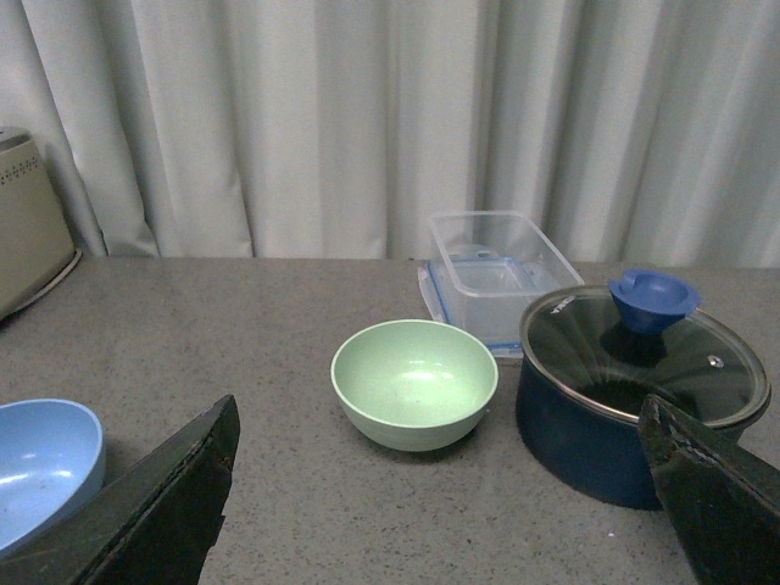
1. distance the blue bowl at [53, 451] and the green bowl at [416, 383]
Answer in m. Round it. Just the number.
0.30
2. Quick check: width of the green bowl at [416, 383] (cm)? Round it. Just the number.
13
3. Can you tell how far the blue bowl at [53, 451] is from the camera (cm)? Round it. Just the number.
38
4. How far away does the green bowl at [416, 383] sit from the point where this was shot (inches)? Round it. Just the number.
18
